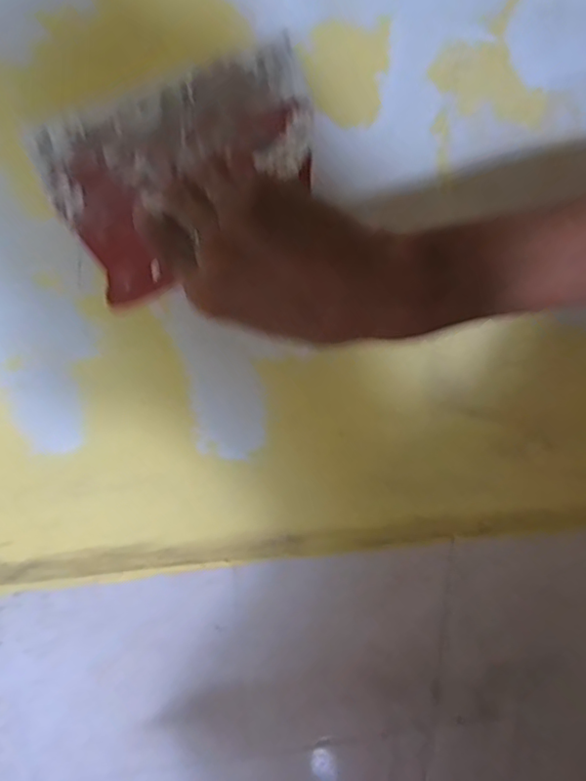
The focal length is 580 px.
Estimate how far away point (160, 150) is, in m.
0.35
